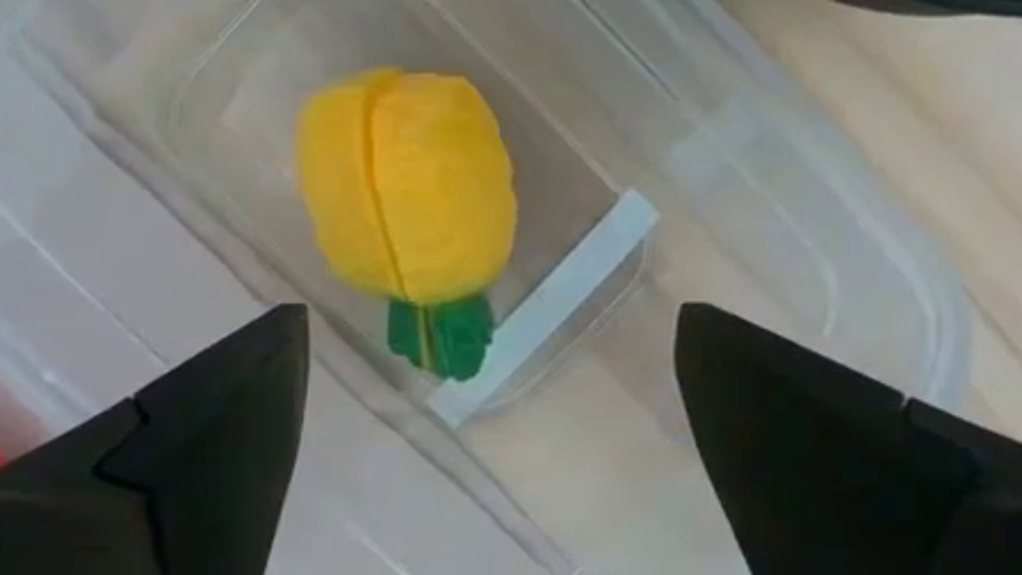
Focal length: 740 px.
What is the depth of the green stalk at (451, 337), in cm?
18.7
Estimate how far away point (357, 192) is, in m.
0.157
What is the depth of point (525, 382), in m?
0.211
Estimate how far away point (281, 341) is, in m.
0.090
